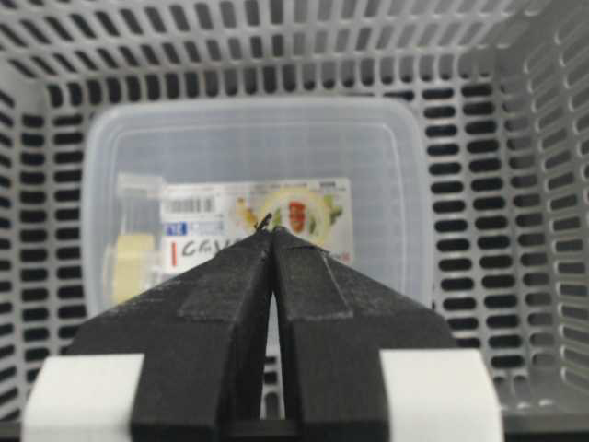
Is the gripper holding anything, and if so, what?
The gripper doesn't appear to be holding anything.

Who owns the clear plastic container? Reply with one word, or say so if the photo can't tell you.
Unknown

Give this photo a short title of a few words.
Clear plastic container in grey basket

Checking: how far is the surface at <44, 224> from my camera right now? Tell me briefly.
Maybe 0.435m.

what depth is the tape at <129, 257> at
Answer in a sentence.
The camera is 0.317m from the tape at <129, 257>.

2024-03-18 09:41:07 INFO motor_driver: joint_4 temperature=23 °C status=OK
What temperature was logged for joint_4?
The logged temperature for joint_4 was 23 °C.

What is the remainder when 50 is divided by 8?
The remainder is 2, because 8 times 6 is 48.

